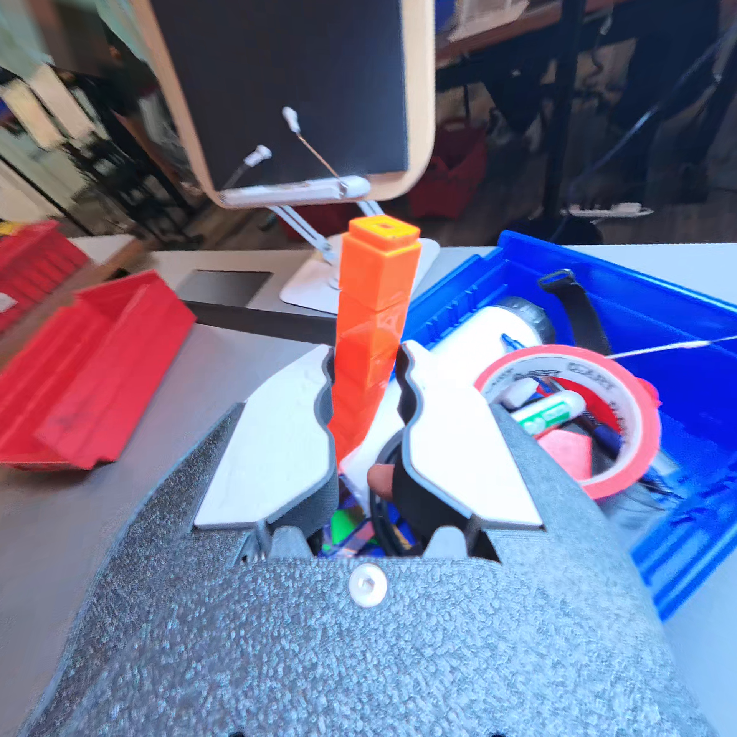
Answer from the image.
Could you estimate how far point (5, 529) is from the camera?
About 42.0 cm
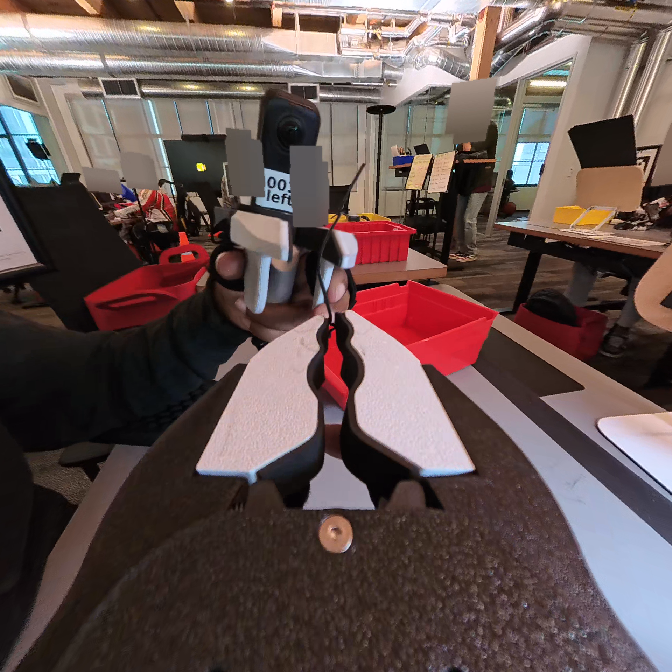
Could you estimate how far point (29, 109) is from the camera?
About 483.6 cm
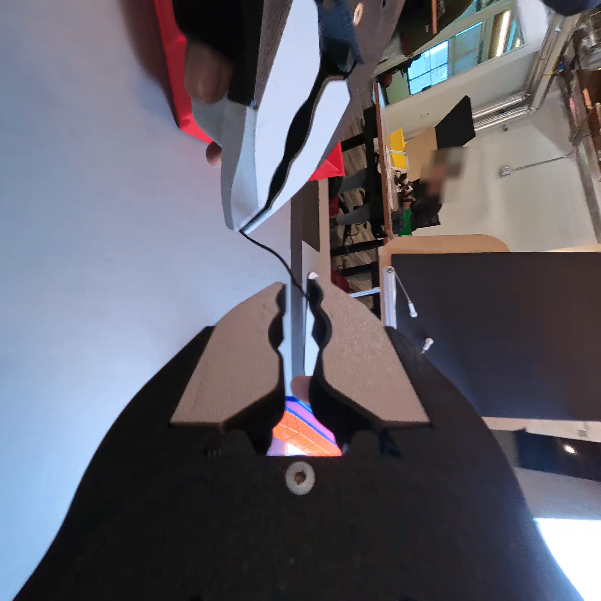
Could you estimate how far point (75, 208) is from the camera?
About 19.1 cm
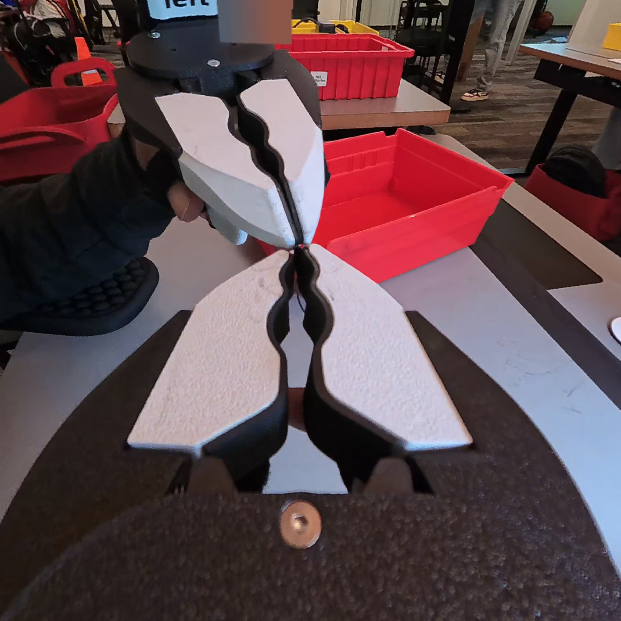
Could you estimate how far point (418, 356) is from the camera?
About 8.3 cm
